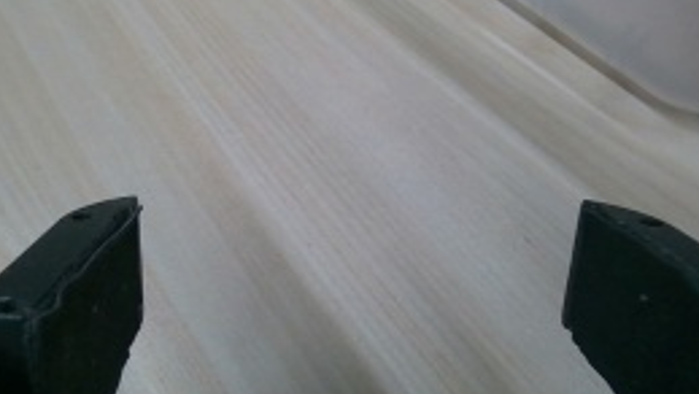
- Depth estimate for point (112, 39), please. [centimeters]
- ~18.5 centimeters.
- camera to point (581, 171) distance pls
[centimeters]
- ~15.4 centimeters.
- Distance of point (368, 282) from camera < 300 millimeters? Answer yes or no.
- Yes.
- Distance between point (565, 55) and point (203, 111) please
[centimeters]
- ~10.5 centimeters.
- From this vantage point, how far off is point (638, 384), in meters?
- ~0.084 meters.
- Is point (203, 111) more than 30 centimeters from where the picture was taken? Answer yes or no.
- No.
